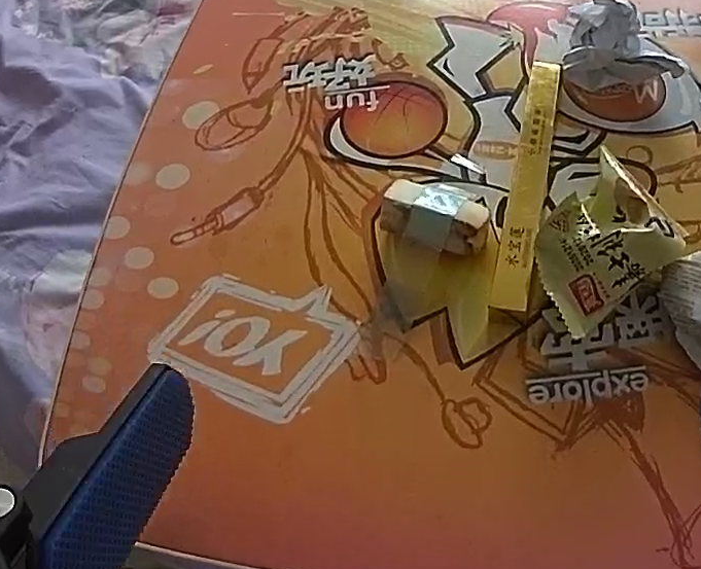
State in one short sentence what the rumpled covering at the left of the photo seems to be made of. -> It seems to be made of fabric.
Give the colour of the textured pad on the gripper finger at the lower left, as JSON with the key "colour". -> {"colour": "blue"}
Estimate depth: the tabletop at column 349, row 481. Use centimeters. Return JSON. -> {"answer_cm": 26.1}
What's the camera depth reading for the point at column 371, row 538 (centimeters)? Return JSON. -> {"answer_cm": 24.9}
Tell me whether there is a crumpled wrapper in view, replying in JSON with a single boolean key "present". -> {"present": true}
